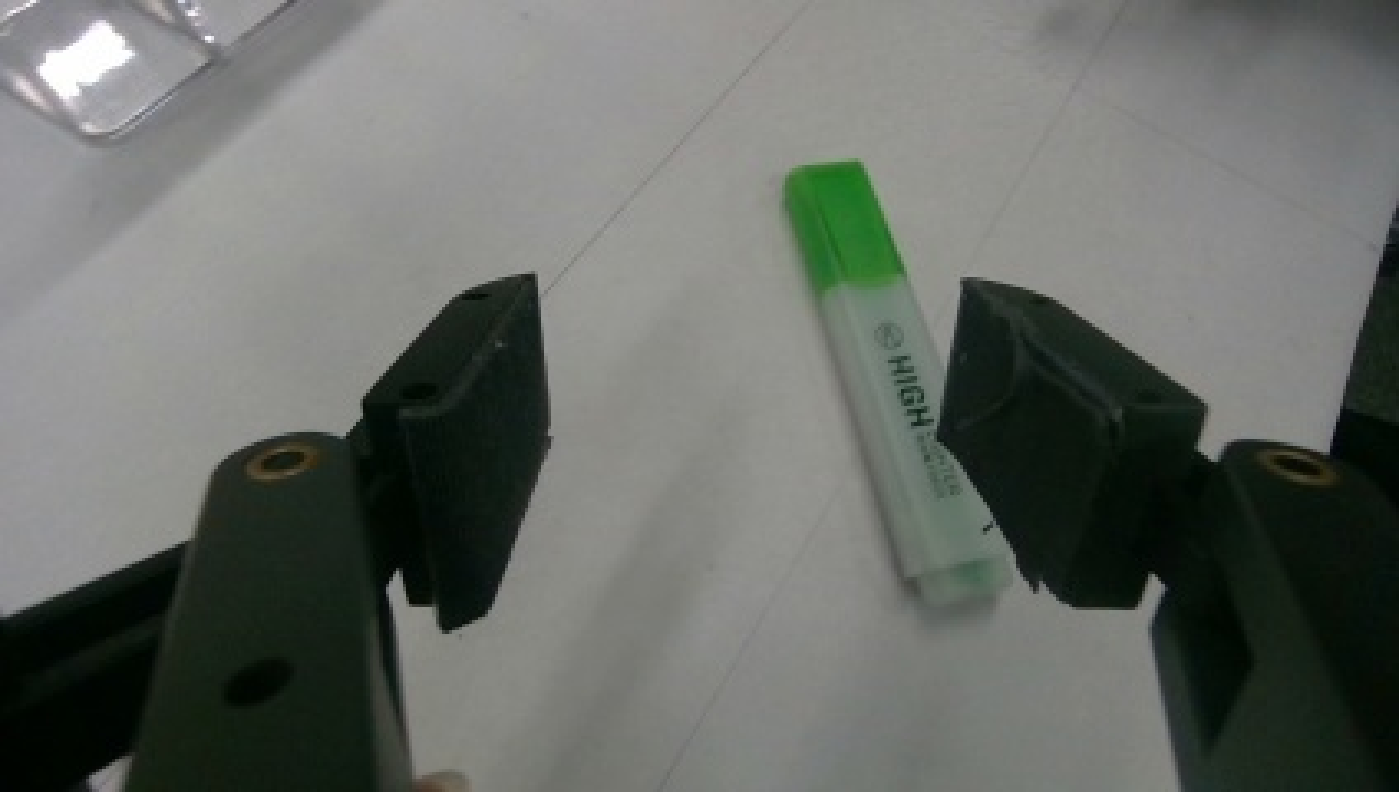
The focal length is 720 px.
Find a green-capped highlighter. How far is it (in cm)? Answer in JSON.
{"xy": [948, 546], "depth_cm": 16.0}
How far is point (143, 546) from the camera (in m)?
0.159
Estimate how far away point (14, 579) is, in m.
0.154
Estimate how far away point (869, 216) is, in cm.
19.3
